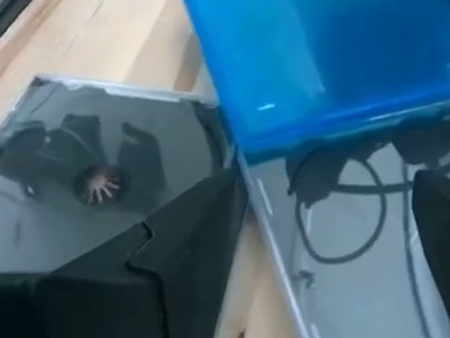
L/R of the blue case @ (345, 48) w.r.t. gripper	right
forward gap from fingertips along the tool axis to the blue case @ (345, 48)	15 cm
